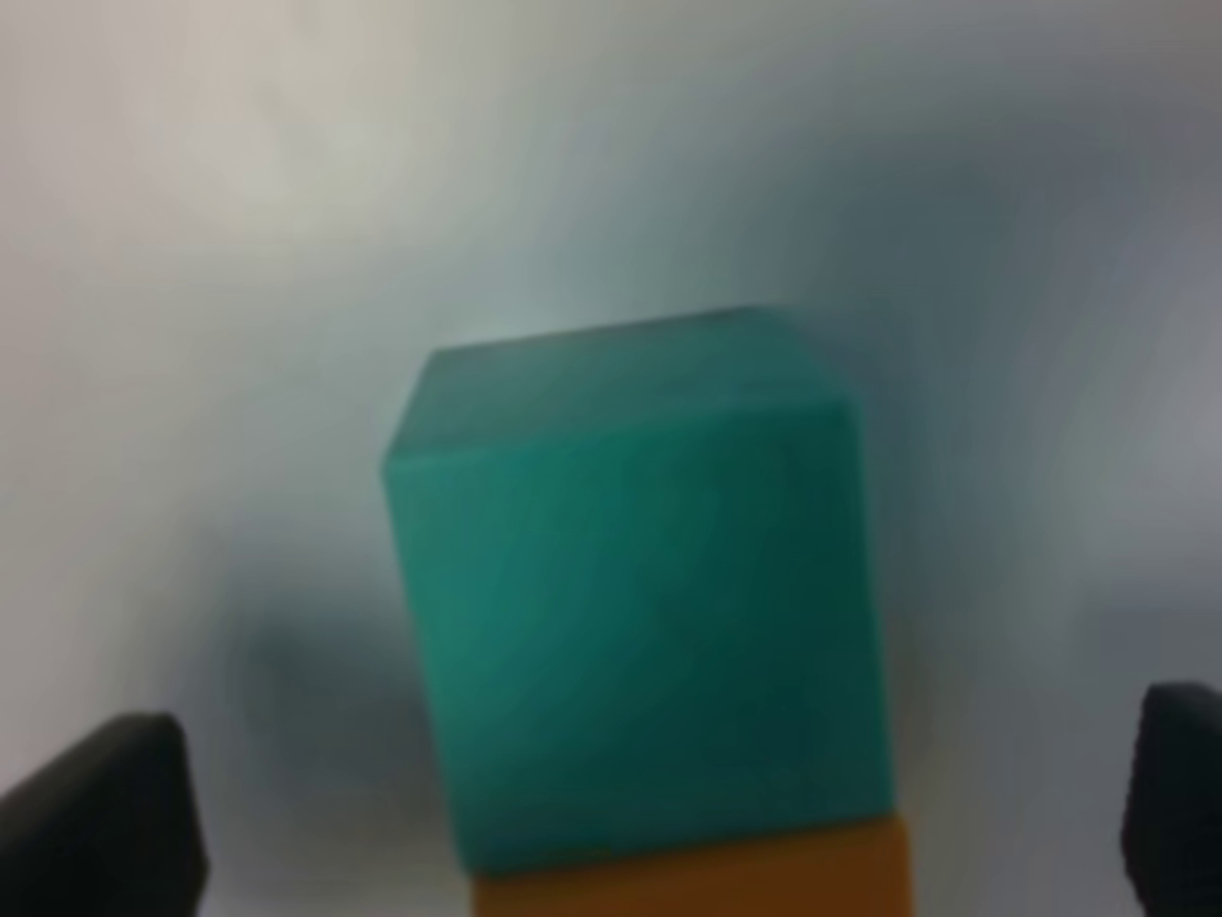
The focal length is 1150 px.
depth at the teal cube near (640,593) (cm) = 10.5
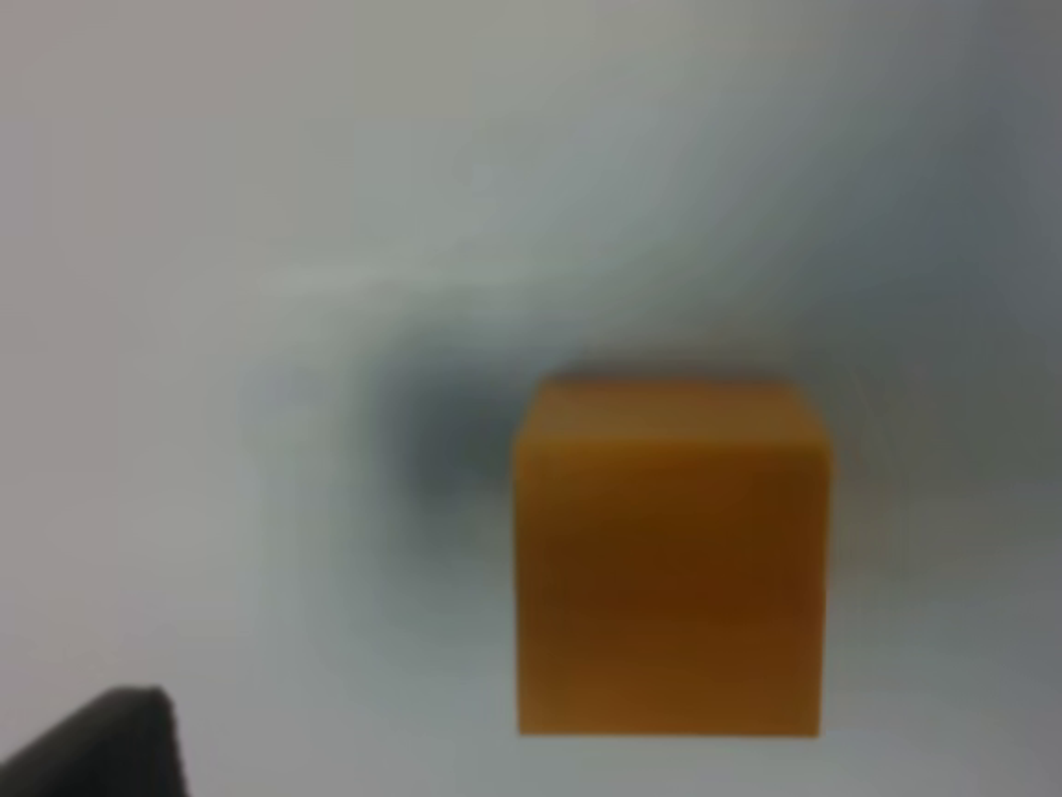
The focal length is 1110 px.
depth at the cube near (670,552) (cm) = 13.7
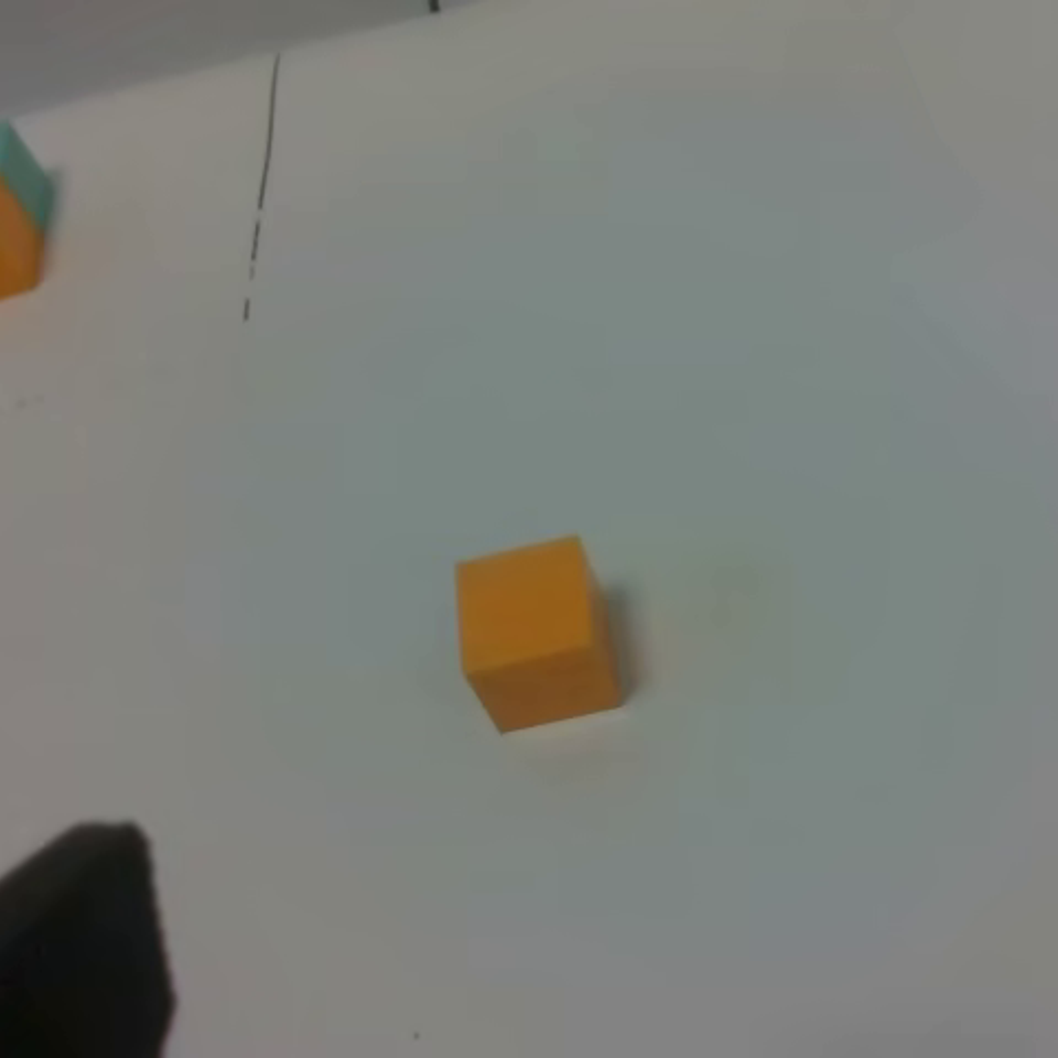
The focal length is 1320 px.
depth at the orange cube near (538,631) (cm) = 38.2
